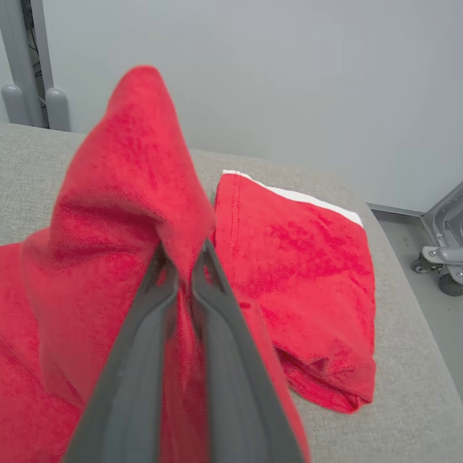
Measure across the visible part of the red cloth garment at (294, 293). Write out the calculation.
Physical span ~ 16.2 cm
Edges: (294, 192), (295, 391)
Apparent span = sqrt((295 - 294)**2 + (391 - 192)**2) = 199 px
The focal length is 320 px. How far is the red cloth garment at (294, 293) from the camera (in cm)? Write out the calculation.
Depth = focal length * physical span / apparent span = 320 * 16.2 / 199 = 26.1 cm
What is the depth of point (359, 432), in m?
0.21
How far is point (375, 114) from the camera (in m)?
0.61
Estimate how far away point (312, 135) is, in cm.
65.6
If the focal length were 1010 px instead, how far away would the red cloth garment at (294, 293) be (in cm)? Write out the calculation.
Depth = focal length * physical span / apparent span = 1010 * 16.2 / 199 = 82.2 cm
